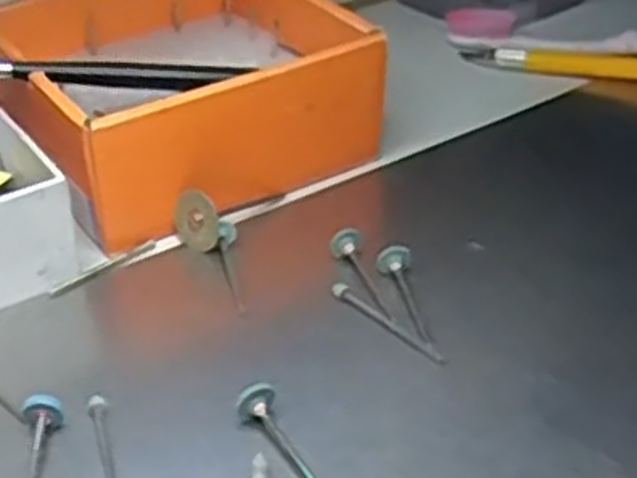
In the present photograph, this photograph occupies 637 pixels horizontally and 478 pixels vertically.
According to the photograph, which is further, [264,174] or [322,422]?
[264,174]

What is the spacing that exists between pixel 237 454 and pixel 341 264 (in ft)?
0.30

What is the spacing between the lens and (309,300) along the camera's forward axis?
316 millimetres

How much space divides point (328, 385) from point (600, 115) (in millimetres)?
214

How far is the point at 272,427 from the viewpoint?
0.866 ft

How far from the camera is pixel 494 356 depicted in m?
0.29

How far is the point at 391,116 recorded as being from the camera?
0.44 meters

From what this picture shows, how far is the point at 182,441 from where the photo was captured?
10.30 inches

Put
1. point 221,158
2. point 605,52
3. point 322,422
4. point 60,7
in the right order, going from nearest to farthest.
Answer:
point 322,422 < point 221,158 < point 60,7 < point 605,52

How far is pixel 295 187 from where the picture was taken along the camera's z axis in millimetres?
373

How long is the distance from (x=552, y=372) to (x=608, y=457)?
34 millimetres

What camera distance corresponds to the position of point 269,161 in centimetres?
35.7

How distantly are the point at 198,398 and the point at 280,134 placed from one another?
0.376 feet

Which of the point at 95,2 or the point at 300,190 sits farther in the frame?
the point at 95,2

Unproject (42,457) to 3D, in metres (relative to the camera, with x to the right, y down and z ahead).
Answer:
(-0.073, 0.058, 0.256)

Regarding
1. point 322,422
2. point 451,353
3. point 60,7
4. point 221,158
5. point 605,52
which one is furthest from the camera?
point 605,52

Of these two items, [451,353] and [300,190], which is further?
[300,190]

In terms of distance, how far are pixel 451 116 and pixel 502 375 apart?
0.17 meters

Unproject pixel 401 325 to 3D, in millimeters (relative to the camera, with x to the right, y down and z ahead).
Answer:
(25, 26, 304)

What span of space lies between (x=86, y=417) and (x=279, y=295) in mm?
80

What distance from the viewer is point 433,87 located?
1.477 ft

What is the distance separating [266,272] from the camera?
1.092 ft

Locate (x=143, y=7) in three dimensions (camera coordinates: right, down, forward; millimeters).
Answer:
(-75, -100, 428)
